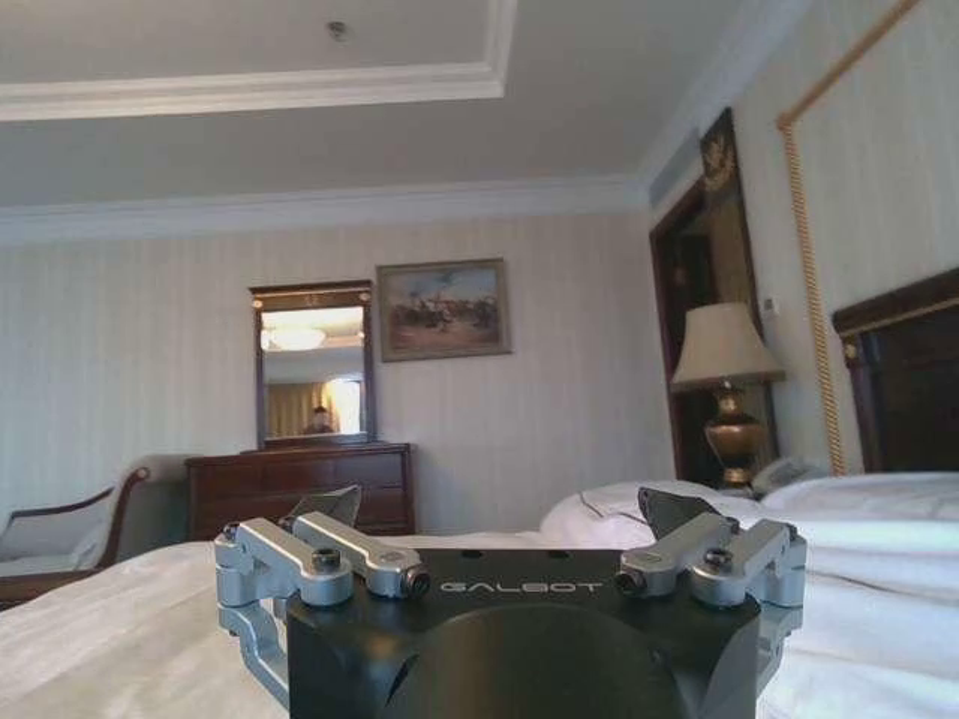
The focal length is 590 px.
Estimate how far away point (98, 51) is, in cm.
235.4
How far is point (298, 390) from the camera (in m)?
3.328
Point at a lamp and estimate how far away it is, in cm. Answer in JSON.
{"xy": [724, 358], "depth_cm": 211.9}
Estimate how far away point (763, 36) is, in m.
2.187
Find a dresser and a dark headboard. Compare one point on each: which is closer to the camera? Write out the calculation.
Dresser: pixel (234, 487), depth ≈ 284.5 cm
Dark headboard: pixel (901, 336), depth ≈ 158.1 cm
Compare the depths: 158.1 < 284.5
Closer: dark headboard
